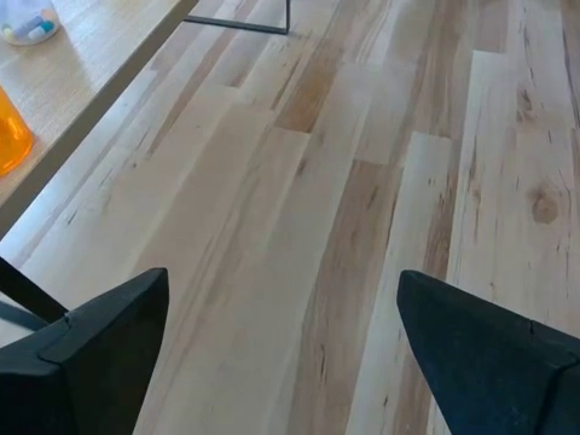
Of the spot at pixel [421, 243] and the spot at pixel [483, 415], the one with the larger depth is the spot at pixel [421, 243].
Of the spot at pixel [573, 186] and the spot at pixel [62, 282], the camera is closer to the spot at pixel [62, 282].
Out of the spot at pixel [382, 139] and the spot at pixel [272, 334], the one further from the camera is the spot at pixel [382, 139].
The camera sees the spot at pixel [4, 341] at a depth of 26.2 cm.
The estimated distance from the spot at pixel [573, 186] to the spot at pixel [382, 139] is 15.8 cm.
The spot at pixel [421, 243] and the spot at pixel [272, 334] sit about 13.4 cm from each other.
